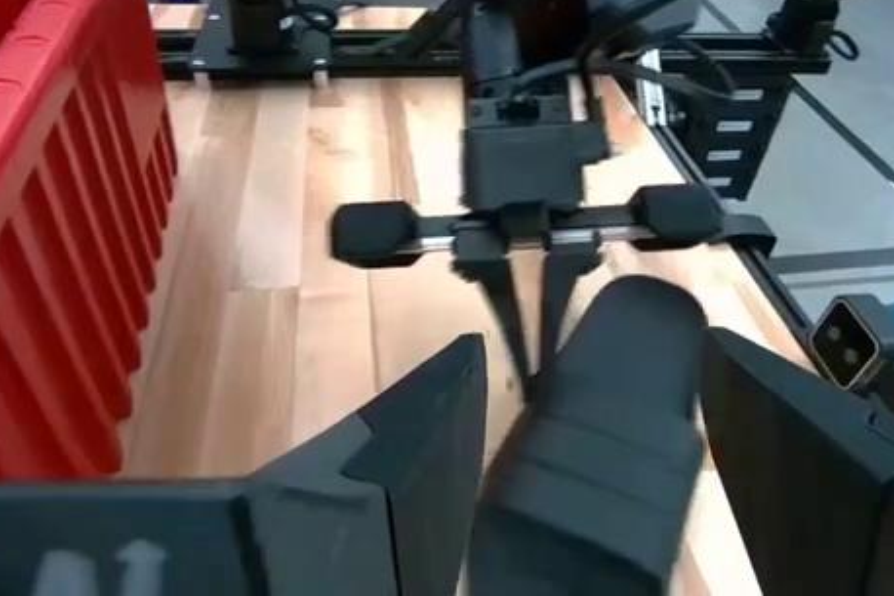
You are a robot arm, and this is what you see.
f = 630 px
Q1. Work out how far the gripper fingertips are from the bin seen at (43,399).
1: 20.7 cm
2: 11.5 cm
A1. 1

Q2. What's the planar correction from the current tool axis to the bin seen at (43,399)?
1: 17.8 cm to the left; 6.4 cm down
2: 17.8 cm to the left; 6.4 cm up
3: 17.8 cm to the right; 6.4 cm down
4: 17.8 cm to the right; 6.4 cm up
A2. 1

